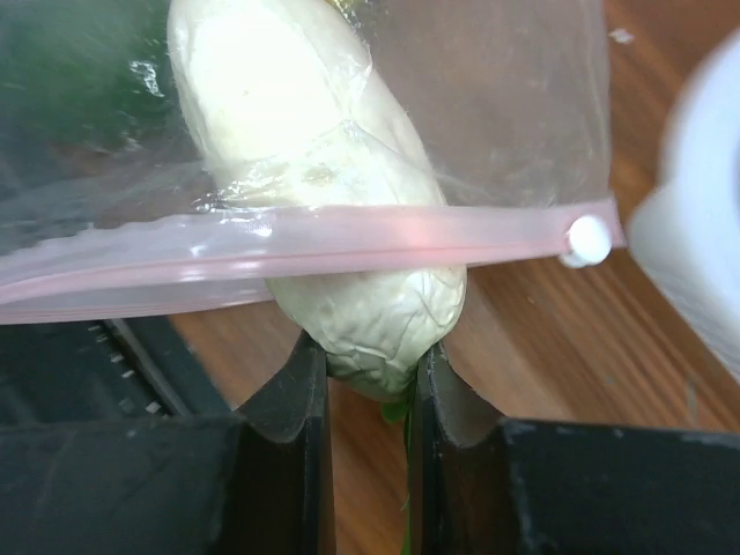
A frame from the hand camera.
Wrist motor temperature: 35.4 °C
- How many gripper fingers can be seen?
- Two fingers
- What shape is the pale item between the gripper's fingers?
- It is long and rounded, like a sausage.
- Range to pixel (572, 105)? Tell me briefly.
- The distance between the lens and pixel (572, 105) is 188 millimetres.
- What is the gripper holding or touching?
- It is gripping the end of a pale, whitish stuffed item that is partly inside a clear zip bag.
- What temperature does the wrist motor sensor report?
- 35.4 °C
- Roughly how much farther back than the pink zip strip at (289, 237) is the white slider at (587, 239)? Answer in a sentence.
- The depth of the white slider at (587, 239) minus the depth of the pink zip strip at (289, 237) comes out to 44 millimetres.
